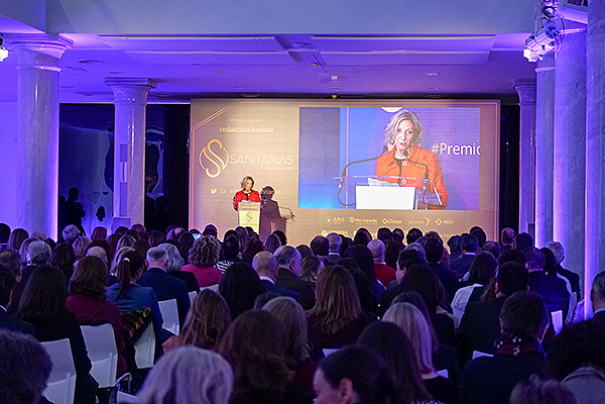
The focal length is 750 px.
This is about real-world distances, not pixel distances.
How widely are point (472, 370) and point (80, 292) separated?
256 cm

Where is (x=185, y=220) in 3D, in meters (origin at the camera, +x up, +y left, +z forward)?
(-0.45, 2.85, 18.19)

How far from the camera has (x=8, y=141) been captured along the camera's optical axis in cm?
1956

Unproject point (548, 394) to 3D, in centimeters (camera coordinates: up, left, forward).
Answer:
(-46, -58, 178)

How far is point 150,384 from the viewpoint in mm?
1922

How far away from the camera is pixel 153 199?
718 inches

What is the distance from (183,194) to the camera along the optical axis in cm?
1822

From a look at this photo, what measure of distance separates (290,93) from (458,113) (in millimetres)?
3823

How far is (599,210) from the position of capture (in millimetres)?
6504

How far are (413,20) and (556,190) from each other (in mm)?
2962

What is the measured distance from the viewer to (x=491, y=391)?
3146mm

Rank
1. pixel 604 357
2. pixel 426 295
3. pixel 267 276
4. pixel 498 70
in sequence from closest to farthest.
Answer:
1. pixel 604 357
2. pixel 426 295
3. pixel 267 276
4. pixel 498 70

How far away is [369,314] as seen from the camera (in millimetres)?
4516

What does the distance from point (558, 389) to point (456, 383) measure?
1939 mm

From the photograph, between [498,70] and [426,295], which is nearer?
[426,295]

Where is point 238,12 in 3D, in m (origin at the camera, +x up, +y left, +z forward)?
(2.62, 0.89, 10.38)

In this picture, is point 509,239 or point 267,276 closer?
point 267,276

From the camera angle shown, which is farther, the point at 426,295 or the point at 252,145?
the point at 252,145

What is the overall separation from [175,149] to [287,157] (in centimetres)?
298

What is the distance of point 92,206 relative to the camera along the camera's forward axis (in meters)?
19.0

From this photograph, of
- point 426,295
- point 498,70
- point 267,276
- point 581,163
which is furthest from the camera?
point 498,70

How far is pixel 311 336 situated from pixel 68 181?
16313 mm

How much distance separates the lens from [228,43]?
10945mm
